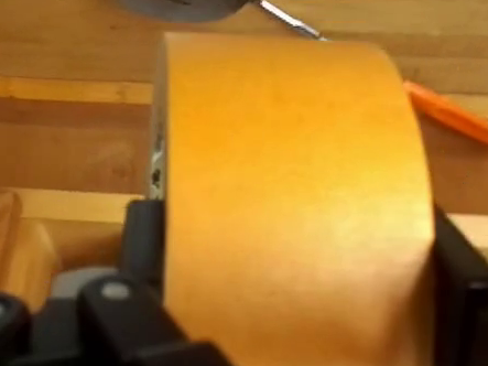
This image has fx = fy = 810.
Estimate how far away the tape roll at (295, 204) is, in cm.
14.6
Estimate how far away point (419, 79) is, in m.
0.549
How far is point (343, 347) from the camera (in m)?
0.141
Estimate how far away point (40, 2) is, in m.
0.527
